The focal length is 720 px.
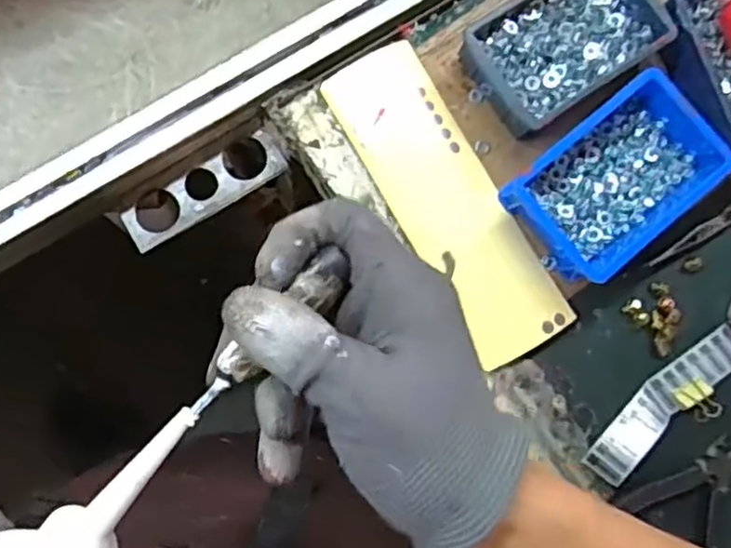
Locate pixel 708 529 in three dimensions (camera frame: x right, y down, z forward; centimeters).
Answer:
(25.1, 18.6, 56.2)

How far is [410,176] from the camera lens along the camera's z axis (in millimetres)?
572

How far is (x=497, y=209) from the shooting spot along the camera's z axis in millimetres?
570

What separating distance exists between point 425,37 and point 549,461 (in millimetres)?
343

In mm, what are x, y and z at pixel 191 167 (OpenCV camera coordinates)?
(-153, -94, 618)

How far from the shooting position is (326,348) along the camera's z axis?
0.23 meters

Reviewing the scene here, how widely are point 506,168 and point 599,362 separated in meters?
0.17

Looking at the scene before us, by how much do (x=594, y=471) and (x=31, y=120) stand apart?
1.704ft

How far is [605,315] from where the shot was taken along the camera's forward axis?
580 mm

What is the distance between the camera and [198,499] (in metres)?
0.49

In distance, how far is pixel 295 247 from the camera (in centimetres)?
24.8

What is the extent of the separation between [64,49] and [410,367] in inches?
18.62

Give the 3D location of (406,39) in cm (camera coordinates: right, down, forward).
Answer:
(3.4, -19.1, 57.7)

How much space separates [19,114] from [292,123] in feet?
0.73

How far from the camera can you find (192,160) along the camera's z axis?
0.62 metres

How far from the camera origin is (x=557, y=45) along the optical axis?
1.850 ft

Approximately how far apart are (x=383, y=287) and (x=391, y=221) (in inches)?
13.05

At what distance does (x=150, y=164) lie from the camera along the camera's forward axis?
1.935 ft
